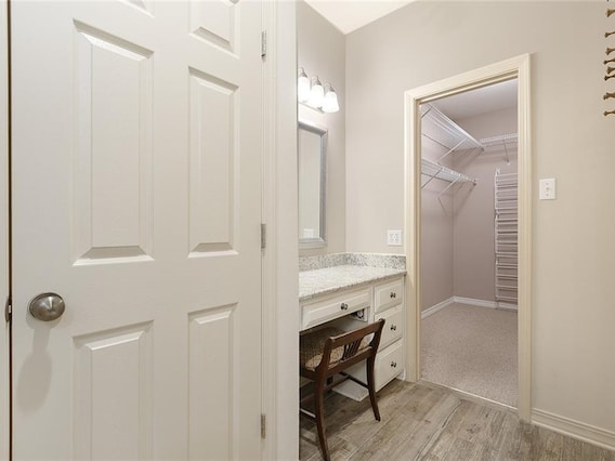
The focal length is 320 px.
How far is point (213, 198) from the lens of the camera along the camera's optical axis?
107cm

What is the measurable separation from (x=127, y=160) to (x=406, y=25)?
2.25 m

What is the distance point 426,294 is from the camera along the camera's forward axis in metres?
3.87

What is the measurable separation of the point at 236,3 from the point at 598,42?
180 centimetres

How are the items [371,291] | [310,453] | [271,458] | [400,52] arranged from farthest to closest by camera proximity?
[400,52] > [371,291] > [310,453] > [271,458]

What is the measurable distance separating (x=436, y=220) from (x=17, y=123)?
13.6 feet

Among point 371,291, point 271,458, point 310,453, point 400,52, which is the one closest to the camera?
point 271,458

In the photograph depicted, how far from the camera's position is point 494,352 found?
2.74 metres

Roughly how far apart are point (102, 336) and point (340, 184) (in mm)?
2005

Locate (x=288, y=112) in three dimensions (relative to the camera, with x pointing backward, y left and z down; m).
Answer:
(-1.29, 0.08, -0.48)

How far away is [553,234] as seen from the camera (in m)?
1.71

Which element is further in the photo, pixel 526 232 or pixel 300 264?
pixel 300 264

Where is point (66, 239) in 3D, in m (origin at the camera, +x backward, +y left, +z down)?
(-0.79, 0.59, 0.02)

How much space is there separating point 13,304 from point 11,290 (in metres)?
0.03

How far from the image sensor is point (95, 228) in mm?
834

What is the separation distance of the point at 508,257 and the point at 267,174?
4.03 meters

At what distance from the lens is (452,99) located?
3.68m

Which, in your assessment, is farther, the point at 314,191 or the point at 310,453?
the point at 314,191

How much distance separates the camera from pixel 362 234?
8.23 ft

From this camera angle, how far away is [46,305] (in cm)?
75

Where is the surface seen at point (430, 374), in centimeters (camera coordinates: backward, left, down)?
(-233, -91, 107)

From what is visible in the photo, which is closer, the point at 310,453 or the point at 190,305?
the point at 190,305

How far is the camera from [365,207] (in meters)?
2.49
